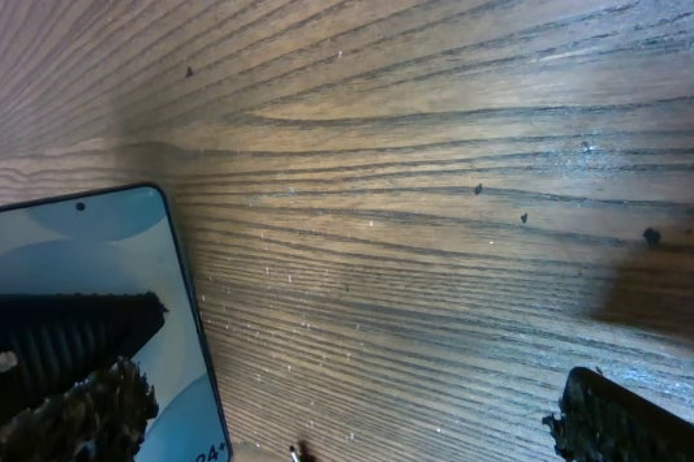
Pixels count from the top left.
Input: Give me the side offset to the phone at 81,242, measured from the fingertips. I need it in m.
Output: 0.109 metres to the left.
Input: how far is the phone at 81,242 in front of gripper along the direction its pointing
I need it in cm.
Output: 7.5 centimetres.
